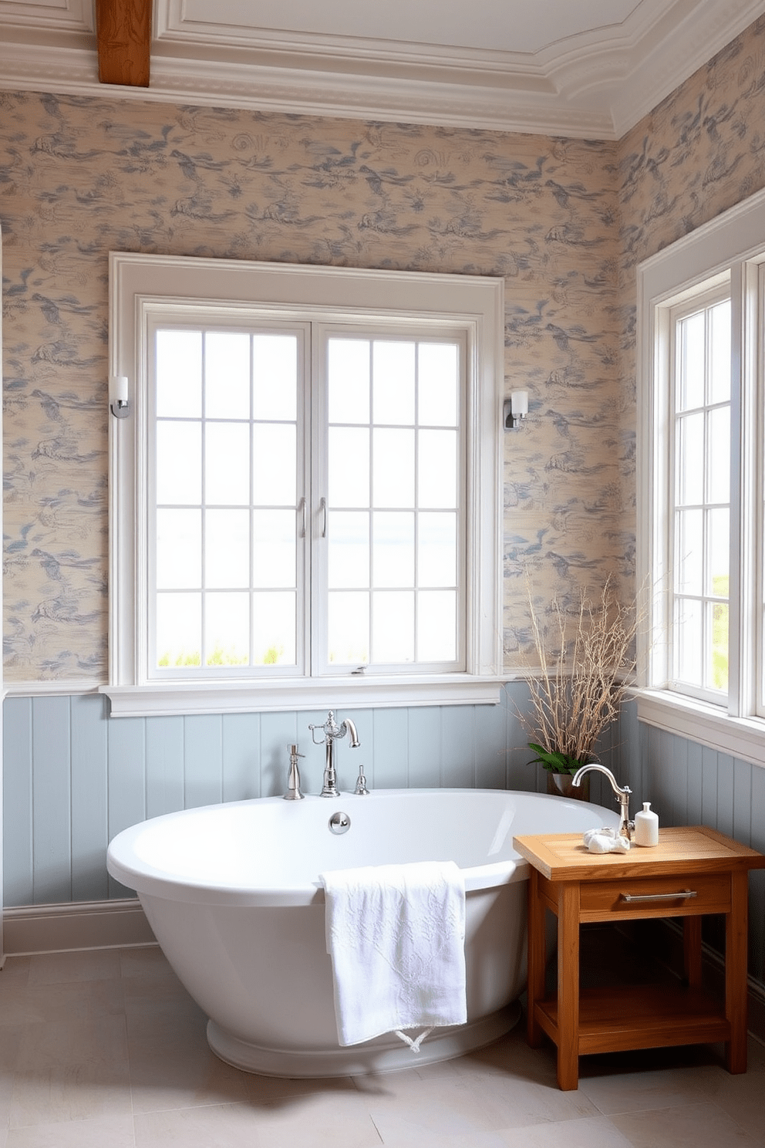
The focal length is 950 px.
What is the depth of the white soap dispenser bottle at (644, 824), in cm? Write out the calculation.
Edge pixels: (646, 801), (646, 846)
Actual span: about 12.0 cm
Span in pixels = 846 - 801 = 45 px
Depth = focal length * actual span / span in pixels = 950 * 12.0 / 45 = 253.3 cm
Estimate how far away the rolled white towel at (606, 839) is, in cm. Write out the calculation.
Edge pixels: (583, 840), (629, 840)
Actual span: about 12.2 cm
Span in pixels = 629 - 583 = 46 px
Depth = focal length * actual span / span in pixels = 950 * 12.2 / 46 = 252.0 cm
